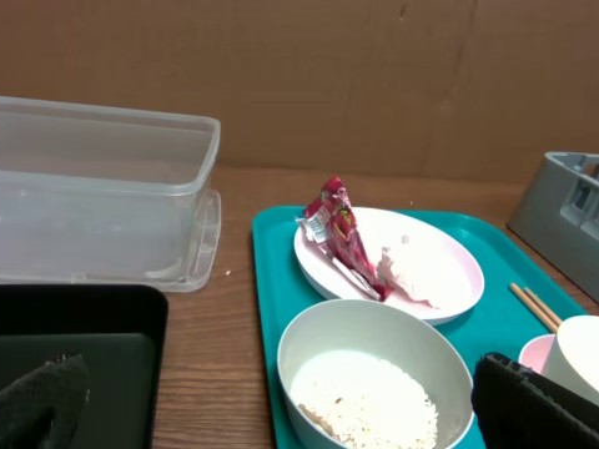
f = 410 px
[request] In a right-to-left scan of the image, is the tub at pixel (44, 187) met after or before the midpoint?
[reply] after
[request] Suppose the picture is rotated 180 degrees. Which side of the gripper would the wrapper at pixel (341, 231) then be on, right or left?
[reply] left
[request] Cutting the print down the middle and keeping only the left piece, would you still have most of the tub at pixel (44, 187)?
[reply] yes
